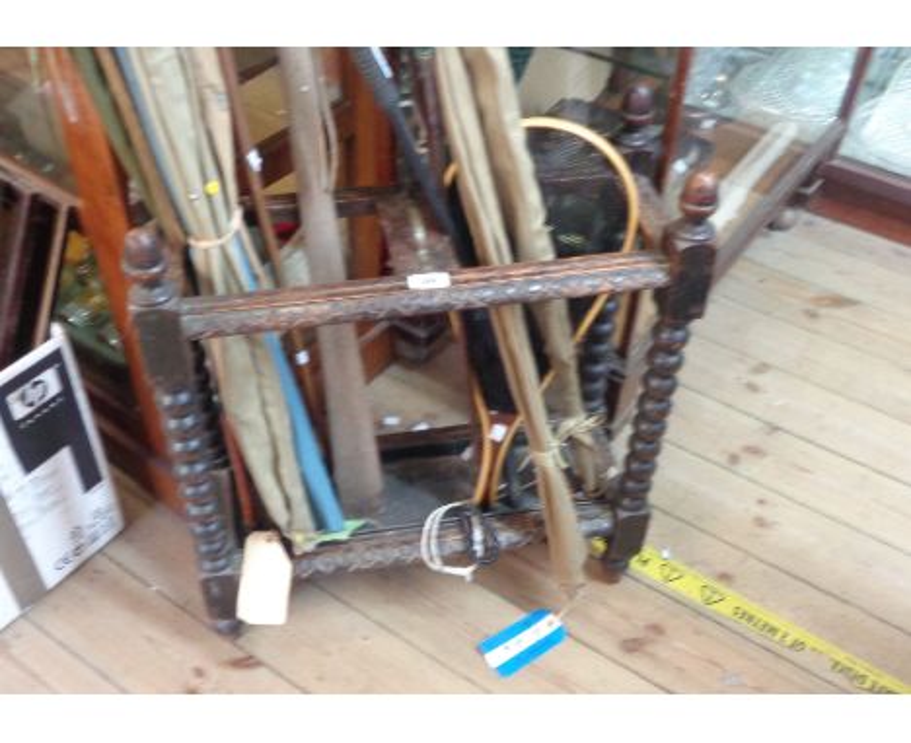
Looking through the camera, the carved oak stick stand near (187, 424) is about 1899 mm away.
